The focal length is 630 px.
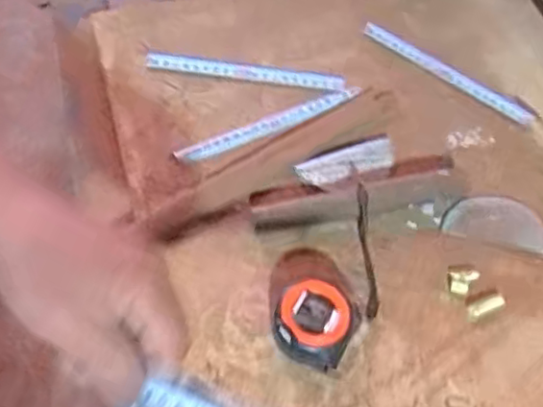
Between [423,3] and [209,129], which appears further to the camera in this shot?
[423,3]

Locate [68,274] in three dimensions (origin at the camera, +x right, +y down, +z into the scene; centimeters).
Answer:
(-10.2, 3.5, 31.7)

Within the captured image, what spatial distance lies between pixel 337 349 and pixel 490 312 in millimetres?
142

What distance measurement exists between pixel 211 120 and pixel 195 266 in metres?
0.156

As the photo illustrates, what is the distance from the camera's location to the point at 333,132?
0.599 m

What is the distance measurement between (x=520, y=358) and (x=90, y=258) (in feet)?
1.137

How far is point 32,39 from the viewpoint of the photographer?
1783 millimetres

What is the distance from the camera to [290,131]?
59.8cm

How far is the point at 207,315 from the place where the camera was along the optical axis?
1.608 ft

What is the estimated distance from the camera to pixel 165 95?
1.964 ft

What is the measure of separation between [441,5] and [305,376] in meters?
0.461

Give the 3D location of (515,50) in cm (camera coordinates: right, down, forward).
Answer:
(27.0, -17.0, 69.4)

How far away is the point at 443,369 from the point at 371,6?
41.4 centimetres

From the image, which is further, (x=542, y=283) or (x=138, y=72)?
(x=138, y=72)

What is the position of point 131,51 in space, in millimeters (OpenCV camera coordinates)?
(-138, -150, 622)

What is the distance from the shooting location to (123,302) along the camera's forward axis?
0.321 m

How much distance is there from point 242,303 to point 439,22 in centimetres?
40.8

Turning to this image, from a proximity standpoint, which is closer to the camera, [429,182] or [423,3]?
[429,182]

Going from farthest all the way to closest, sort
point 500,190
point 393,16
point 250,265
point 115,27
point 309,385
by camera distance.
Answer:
point 393,16 → point 115,27 → point 500,190 → point 250,265 → point 309,385

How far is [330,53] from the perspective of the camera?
0.656 meters

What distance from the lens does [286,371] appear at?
46.4cm

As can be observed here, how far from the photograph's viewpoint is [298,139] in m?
0.590

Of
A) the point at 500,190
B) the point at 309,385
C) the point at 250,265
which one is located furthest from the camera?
the point at 500,190
